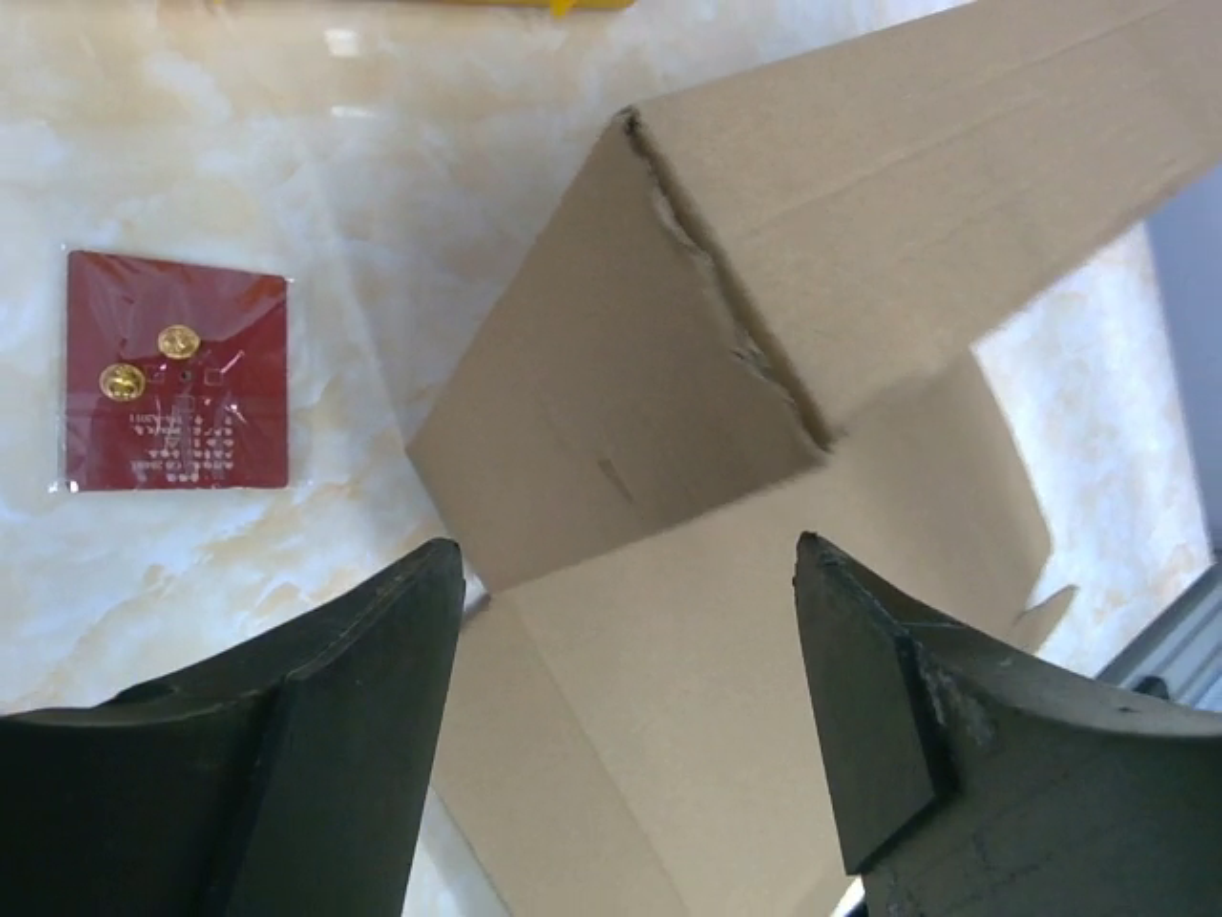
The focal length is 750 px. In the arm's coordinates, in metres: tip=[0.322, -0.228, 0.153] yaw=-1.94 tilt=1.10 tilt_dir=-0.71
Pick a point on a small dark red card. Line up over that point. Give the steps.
Small dark red card: pixel (176, 405)
Where the gripper would land: (423, 555)
Gap right in the picture ≈ -0.078 m
Gap up in the picture ≈ 0.045 m
Picture right, in the arm's axes = (cos(yaw), sin(yaw)) = (cos(-1.94), sin(-1.94)) = (-0.361, -0.933)
Picture up, in the arm's axes = (-sin(yaw), cos(yaw)) = (0.933, -0.361)
Move = gap right * picture right + gap up * picture up = -0.078 * (-0.361, -0.933) + 0.045 * (0.933, -0.361) = (0.070, 0.057) m
New position = tip + move = (0.322, -0.228) + (0.070, 0.057) = (0.392, -0.171) m
Distance to move = sqrt(0.070^2 + 0.057^2) = 0.090 m
Lined up before the move (within 0.02 m)? 0.090 >= 0.02, so no
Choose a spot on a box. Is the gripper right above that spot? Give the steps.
Box: pixel (718, 367)
Where the gripper would land: (423, 555)
Gap right in the picture ≈ -0.008 m, ignoring height (the point only appears right of the landing spot because of the viewpoint)
Gap up in the picture ≈ 0.028 m
Picture right, in the arm's axes = (cos(yaw), sin(yaw)) = (cos(-1.94), sin(-1.94)) = (-0.361, -0.933)
Picture up, in the arm's axes = (-sin(yaw), cos(yaw)) = (0.933, -0.361)
Move = gap right * picture right + gap up * picture up = -0.008 * (-0.361, -0.933) + 0.028 * (0.933, -0.361) = (0.029, -0.003) m
New position = tip + move = (0.322, -0.228) + (0.029, -0.003) = (0.351, -0.231) m
Distance to move = sqrt(0.029^2 + (-0.003)^2) = 0.029 m
Lined up (within 0.02 m)? 0.029 >= 0.02, so no
